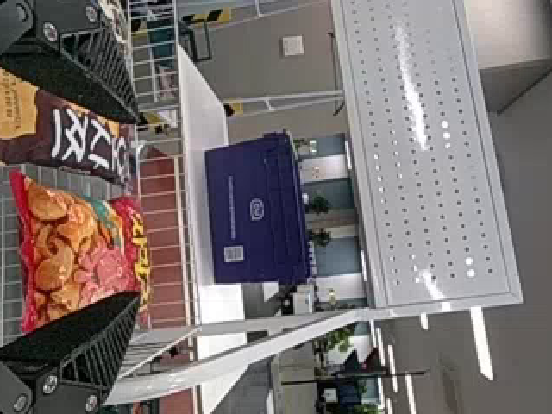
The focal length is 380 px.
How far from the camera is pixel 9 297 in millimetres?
340

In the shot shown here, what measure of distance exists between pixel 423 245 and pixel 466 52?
0.286 m

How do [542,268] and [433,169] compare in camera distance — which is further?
[542,268]

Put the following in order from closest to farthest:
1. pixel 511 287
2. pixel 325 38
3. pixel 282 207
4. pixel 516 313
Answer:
pixel 511 287 → pixel 282 207 → pixel 325 38 → pixel 516 313

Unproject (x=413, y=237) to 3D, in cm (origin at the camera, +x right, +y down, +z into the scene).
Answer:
(18.8, 4.1, 50.8)

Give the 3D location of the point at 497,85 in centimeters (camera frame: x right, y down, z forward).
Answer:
(144.5, -79.3, 239.0)

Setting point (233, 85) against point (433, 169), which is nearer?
point (433, 169)

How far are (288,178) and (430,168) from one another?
819 millimetres

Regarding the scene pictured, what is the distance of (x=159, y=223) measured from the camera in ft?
6.332

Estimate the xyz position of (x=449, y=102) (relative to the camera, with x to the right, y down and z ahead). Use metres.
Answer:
(0.246, -0.148, 0.523)

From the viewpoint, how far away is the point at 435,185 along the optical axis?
0.512 meters

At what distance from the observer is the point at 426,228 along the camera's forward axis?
0.507m

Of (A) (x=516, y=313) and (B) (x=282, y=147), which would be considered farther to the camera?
(A) (x=516, y=313)

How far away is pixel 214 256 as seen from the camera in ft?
4.381

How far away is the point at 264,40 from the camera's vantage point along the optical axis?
7.806ft

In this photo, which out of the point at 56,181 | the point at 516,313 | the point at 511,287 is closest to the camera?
the point at 56,181

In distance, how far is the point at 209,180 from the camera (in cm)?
138.6

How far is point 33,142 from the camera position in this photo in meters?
0.331

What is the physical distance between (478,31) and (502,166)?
119.3 centimetres

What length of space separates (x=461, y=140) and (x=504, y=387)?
3.694 meters

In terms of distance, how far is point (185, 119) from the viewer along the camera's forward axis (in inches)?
47.01

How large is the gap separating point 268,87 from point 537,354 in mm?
2736

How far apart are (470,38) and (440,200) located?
24.3cm
